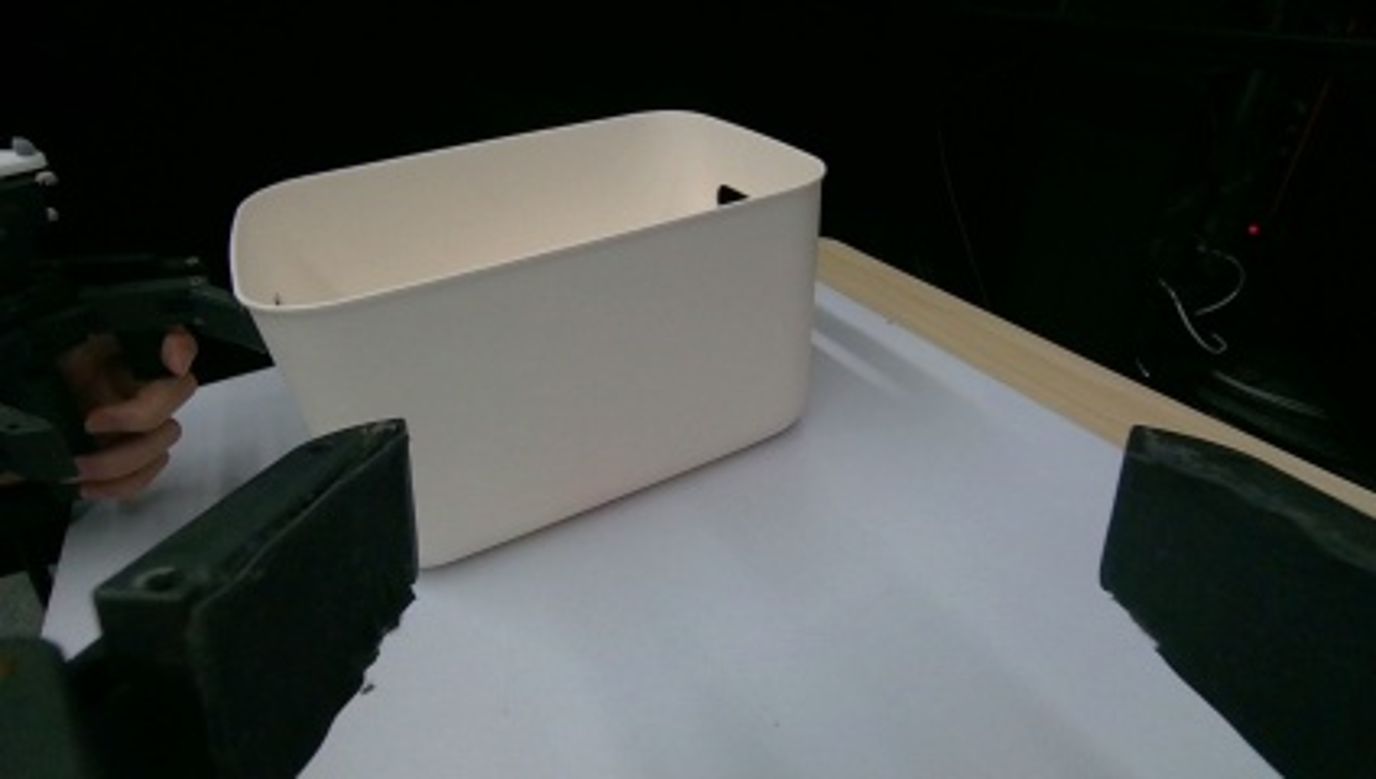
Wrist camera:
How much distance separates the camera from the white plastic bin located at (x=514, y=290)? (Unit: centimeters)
27.2 centimeters
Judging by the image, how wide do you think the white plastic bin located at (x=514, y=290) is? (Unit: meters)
0.232 meters
